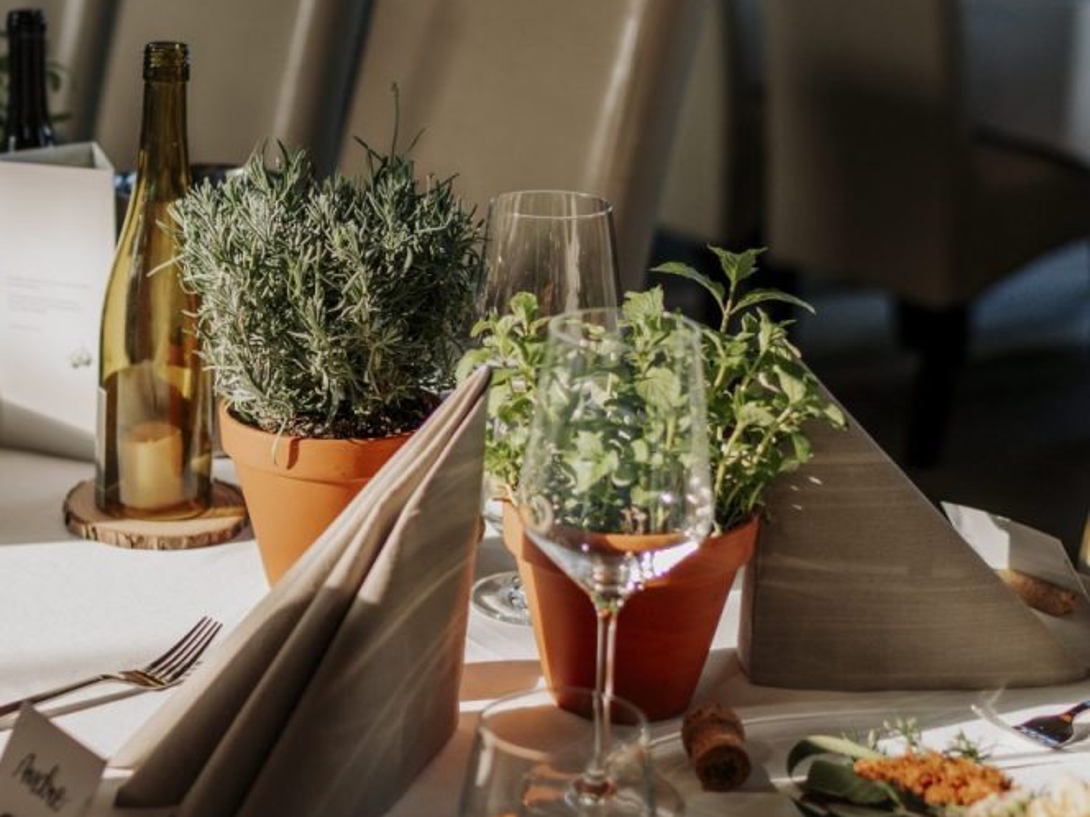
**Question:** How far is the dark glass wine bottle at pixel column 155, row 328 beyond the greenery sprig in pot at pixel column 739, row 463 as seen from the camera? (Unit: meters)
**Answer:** 0.29

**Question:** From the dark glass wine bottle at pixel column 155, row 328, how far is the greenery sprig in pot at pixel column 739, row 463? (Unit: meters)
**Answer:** 0.42

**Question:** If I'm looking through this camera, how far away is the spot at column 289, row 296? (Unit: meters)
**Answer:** 1.77

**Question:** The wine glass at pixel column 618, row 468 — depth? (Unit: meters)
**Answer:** 1.56

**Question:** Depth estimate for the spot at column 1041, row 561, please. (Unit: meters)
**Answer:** 1.83

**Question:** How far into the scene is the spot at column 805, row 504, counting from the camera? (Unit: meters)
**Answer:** 1.72

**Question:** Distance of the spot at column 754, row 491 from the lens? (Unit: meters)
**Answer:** 1.70

